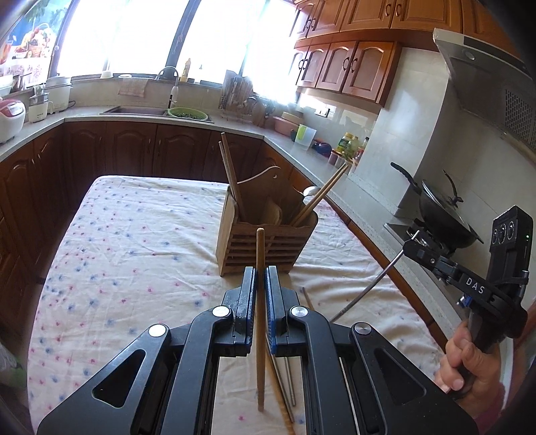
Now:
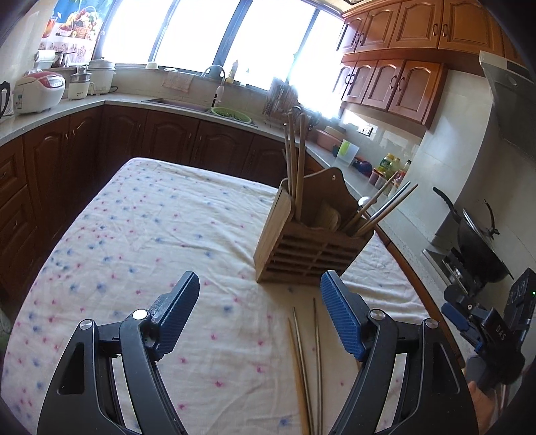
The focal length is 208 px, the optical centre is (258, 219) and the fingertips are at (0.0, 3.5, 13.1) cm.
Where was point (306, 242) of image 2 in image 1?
[255, 238]
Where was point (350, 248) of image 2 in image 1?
[297, 237]
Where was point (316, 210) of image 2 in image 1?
[262, 208]
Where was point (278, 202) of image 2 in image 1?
[226, 206]
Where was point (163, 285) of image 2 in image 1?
[143, 291]
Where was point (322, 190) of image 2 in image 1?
[265, 189]
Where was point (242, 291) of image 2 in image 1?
[208, 286]
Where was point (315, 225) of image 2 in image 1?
[260, 222]
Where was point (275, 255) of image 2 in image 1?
[230, 252]
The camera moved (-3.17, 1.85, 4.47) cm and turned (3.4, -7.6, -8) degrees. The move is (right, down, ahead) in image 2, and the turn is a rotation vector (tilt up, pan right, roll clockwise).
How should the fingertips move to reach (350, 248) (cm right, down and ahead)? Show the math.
Same point in image 1: (297, 237)
Lens distortion: too large to triangulate
Depth ≈ 28.5 cm
Right of the camera ≈ 13.8 cm
Down from the camera ≈ 4.3 cm
Offset = (right, down, depth) − fingertips = (13.8, 4.3, 28.5) − (0.0, 3.5, 13.1) = (13.8, 0.8, 15.4) cm
Between the fingers? no
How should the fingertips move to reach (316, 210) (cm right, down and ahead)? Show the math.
Same point in image 1: (262, 208)
Lens distortion: too large to triangulate
Depth ≈ 30.3 cm
Right of the camera ≈ 8.8 cm
Down from the camera ≈ -1.4 cm
Offset = (right, down, depth) − fingertips = (8.8, -1.4, 30.3) − (0.0, 3.5, 13.1) = (8.8, -4.9, 17.2) cm
Between the fingers? no
